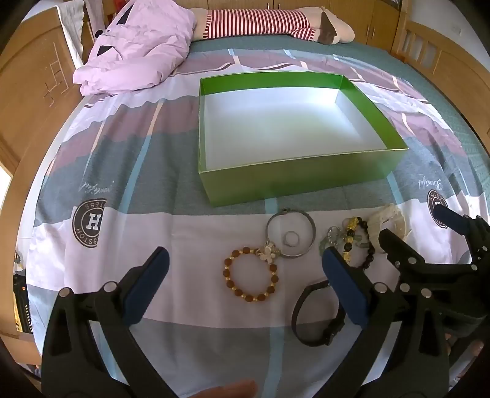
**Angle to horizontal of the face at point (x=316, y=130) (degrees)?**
0

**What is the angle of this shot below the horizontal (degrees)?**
62

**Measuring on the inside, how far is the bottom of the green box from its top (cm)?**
7.0

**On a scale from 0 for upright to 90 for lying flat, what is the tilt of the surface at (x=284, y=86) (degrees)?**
2

